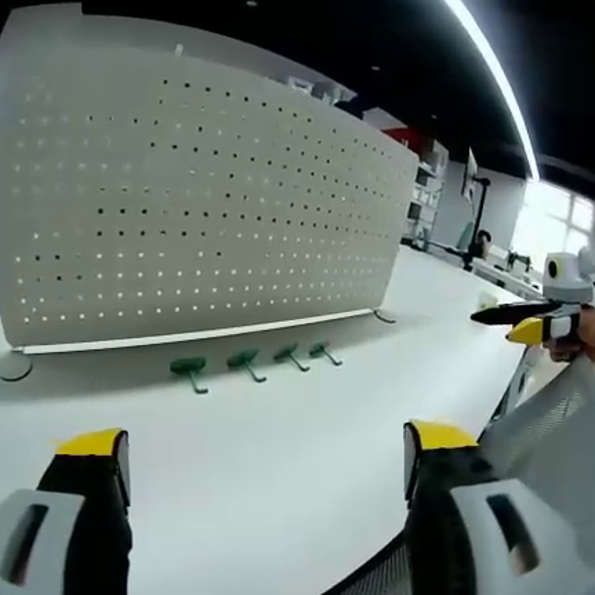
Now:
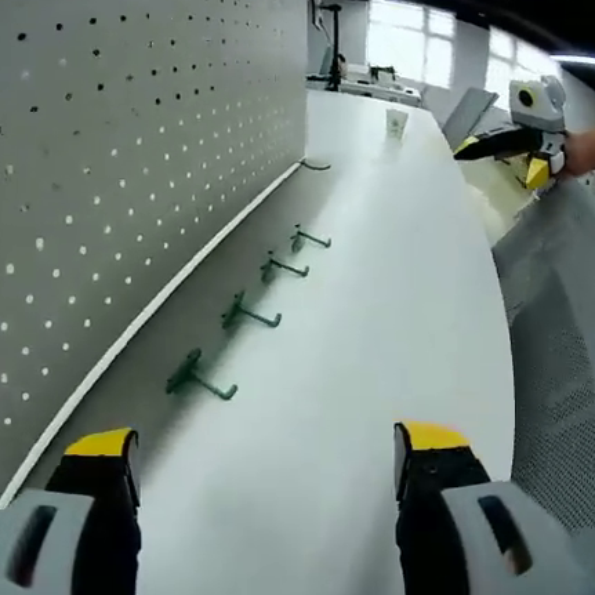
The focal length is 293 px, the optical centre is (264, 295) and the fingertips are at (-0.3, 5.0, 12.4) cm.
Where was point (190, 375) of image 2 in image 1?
[188, 371]
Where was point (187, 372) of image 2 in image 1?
[188, 368]
